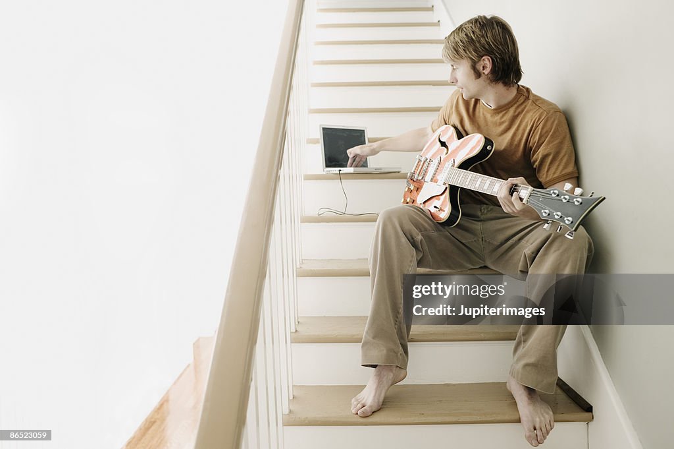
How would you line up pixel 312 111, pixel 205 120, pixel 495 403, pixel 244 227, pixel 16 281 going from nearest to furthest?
pixel 244 227, pixel 495 403, pixel 16 281, pixel 312 111, pixel 205 120

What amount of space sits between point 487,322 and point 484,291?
102 mm

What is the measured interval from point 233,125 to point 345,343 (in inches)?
86.3

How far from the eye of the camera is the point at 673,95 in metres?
1.07

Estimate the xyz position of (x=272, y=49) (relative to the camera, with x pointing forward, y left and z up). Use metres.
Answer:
(3.75, 0.46, 1.25)

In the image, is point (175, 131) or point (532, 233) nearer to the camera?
point (532, 233)

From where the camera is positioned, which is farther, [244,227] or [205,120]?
[205,120]

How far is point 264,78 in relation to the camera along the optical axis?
3652mm

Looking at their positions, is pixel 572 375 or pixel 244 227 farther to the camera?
pixel 572 375

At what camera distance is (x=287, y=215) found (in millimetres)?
1681

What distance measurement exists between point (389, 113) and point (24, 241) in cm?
162

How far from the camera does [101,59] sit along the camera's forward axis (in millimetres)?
2217

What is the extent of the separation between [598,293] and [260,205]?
0.98 m

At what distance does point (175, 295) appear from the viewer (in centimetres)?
286

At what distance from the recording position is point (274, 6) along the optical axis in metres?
3.84

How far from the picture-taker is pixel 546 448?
1.36 metres

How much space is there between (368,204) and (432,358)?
30.4 inches

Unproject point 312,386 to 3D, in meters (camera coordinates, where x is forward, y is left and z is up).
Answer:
(1.58, 0.07, -0.49)

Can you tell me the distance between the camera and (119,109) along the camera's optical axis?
2.30m

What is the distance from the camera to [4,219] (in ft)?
5.63

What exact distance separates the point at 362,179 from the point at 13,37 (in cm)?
134

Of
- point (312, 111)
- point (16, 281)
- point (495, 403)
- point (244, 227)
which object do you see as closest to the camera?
point (244, 227)

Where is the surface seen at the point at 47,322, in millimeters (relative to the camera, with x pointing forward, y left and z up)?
(1886, 1041, -353)
